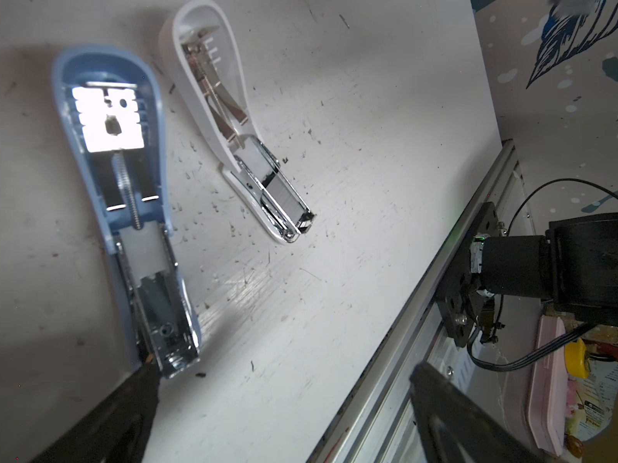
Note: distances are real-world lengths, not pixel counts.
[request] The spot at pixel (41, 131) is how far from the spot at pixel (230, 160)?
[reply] 6.8 cm
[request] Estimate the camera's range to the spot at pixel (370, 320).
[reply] 20.8 cm
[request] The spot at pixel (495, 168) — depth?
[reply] 44.6 cm
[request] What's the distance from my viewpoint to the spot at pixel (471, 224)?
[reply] 34.9 cm
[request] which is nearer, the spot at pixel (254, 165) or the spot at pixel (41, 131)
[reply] the spot at pixel (41, 131)
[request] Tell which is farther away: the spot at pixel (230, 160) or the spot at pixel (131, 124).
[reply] the spot at pixel (230, 160)
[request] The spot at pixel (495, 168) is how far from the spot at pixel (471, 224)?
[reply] 16.1 cm
